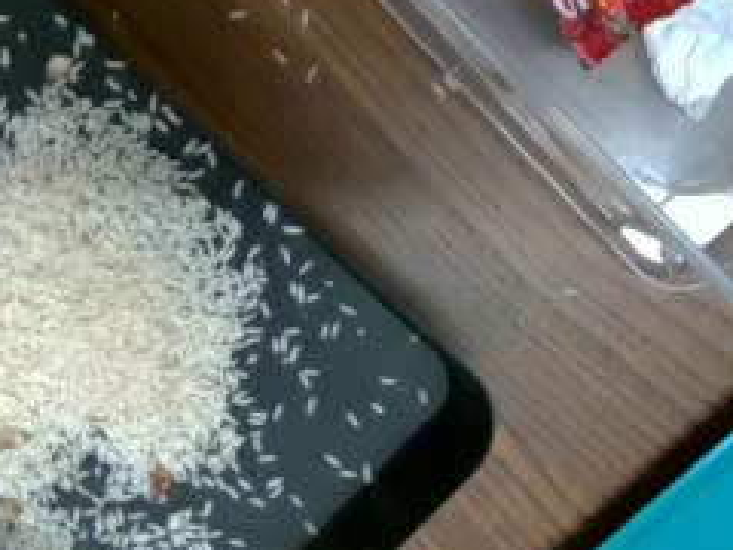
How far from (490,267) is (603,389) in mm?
64

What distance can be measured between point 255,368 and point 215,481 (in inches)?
1.79

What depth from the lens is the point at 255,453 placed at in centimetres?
36.8

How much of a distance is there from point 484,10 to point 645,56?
2.34 inches

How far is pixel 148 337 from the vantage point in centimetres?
35.7

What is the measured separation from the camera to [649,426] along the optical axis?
1.235 ft

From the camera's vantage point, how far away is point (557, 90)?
13.60 inches

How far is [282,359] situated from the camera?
36.1 centimetres

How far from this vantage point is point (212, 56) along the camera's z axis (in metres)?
0.34

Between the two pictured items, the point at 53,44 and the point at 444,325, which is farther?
the point at 444,325

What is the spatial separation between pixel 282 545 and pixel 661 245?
179mm

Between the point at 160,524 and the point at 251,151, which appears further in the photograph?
the point at 160,524

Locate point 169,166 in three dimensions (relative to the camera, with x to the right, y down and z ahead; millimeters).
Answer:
(-68, -38, 345)

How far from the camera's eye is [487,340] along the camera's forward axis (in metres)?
0.37

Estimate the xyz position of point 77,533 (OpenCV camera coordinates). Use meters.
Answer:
(-0.106, 0.094, 0.372)

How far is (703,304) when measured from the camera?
36.7cm

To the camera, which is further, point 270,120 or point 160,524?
point 160,524

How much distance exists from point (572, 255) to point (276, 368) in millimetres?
115

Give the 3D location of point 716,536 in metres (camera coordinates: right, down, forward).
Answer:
(0.135, 0.100, 0.385)

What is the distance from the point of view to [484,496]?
38.0 centimetres

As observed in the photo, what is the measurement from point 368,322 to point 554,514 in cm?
10.5
